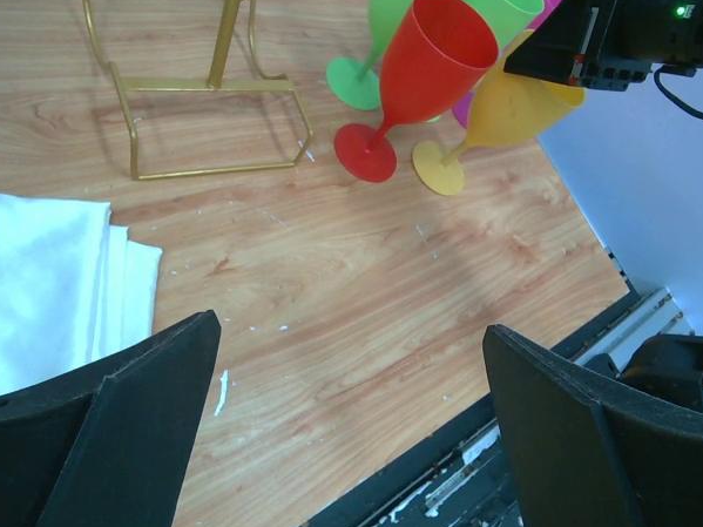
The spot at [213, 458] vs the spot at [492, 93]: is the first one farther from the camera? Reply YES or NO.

NO

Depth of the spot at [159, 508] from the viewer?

106 millimetres

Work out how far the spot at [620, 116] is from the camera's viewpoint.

640 millimetres

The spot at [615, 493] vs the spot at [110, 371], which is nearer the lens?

the spot at [615, 493]

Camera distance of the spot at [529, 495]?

108 millimetres

